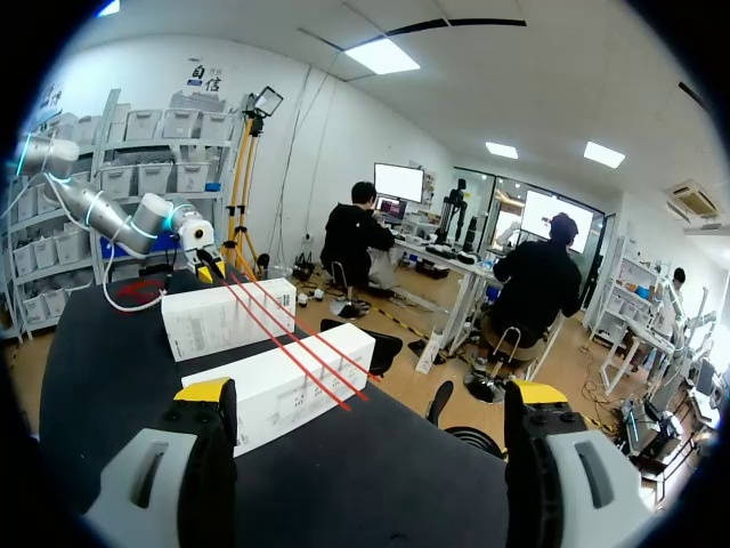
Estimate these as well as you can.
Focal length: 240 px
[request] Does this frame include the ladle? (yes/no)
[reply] no
